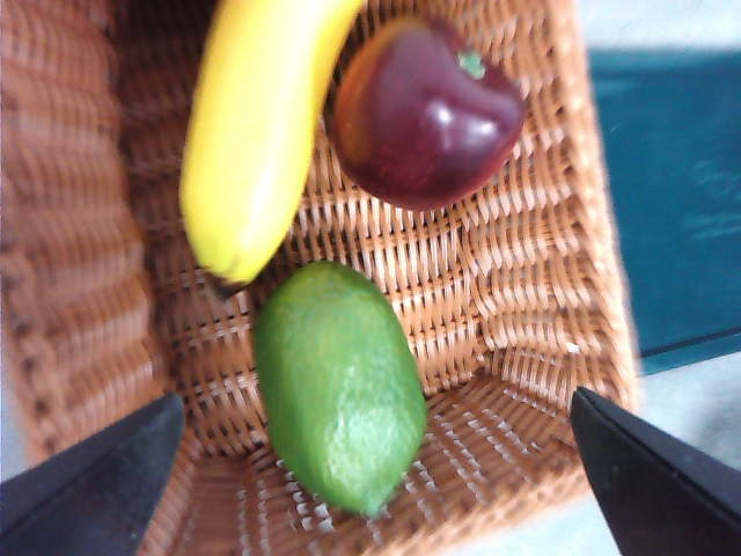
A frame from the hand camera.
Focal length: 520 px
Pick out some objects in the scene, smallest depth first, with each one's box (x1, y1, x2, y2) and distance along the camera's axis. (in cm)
1. dark red apple: [332, 17, 524, 210]; 16.7 cm
2. yellow banana: [181, 0, 362, 284]; 17.2 cm
3. brown wicker basket: [0, 0, 634, 555]; 22.4 cm
4. dark teal box: [590, 51, 741, 373]; 28.2 cm

